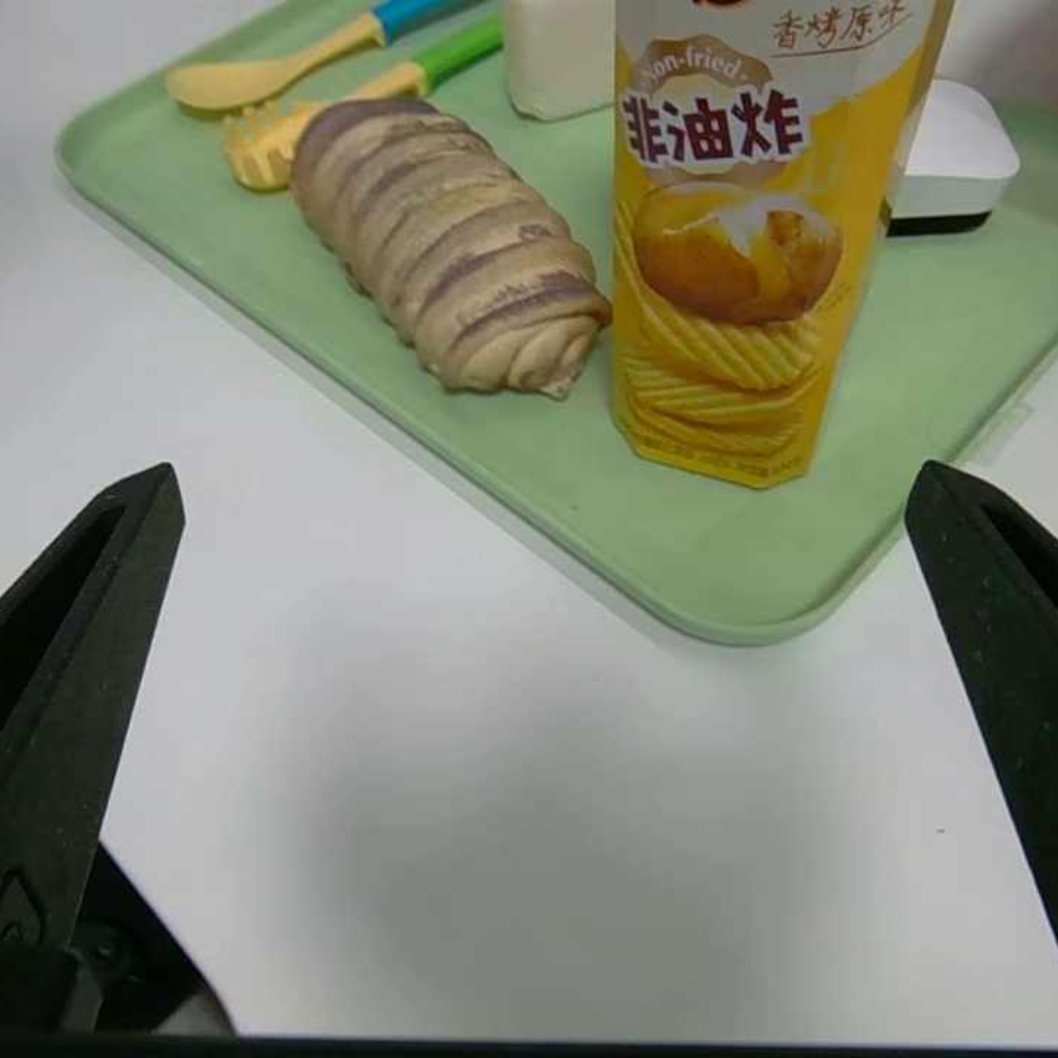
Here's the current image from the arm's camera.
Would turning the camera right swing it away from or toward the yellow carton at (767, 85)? toward
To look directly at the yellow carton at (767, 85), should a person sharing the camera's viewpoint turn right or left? right
